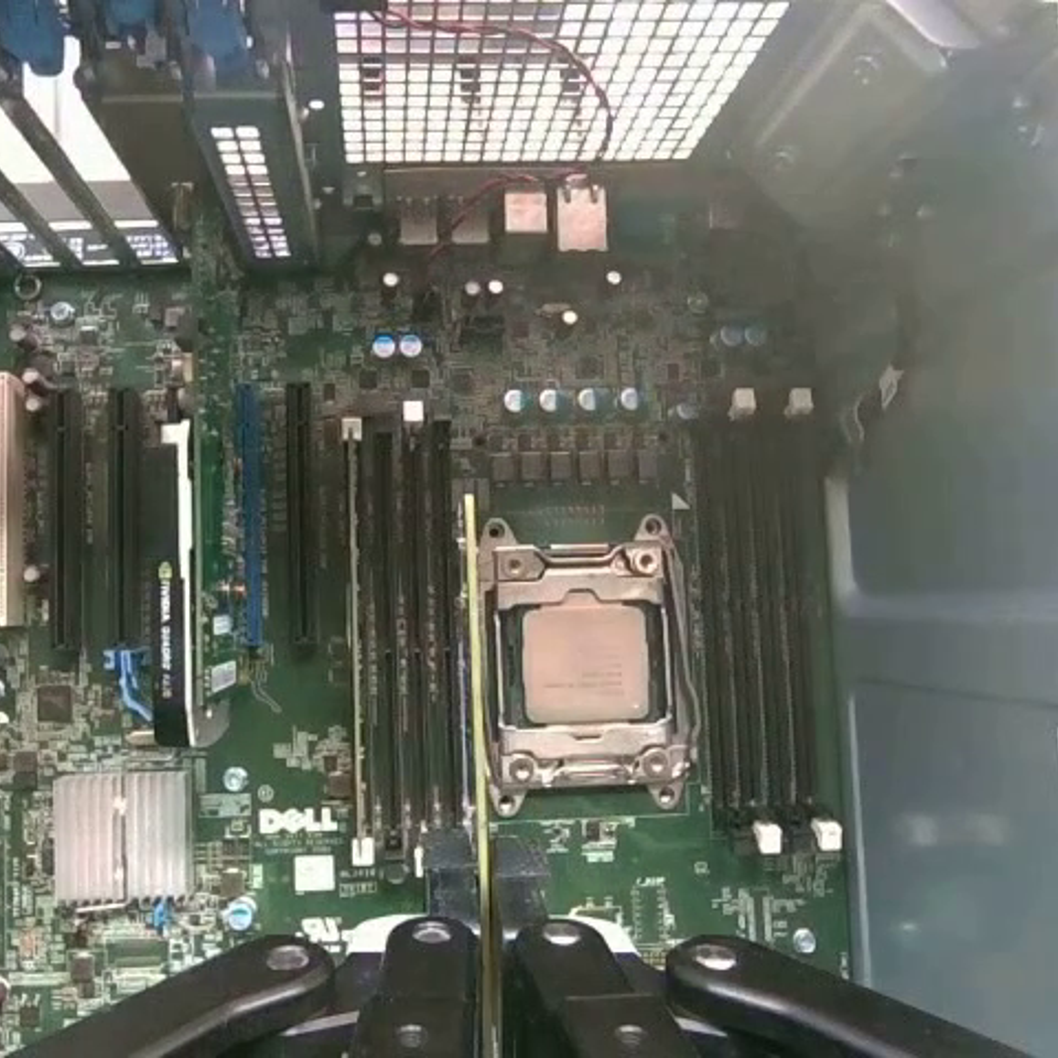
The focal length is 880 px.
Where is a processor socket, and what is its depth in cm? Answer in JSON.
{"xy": [591, 710], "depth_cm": 29.8}
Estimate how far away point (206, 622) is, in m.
0.237
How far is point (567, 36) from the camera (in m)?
0.216
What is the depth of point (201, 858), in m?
0.297
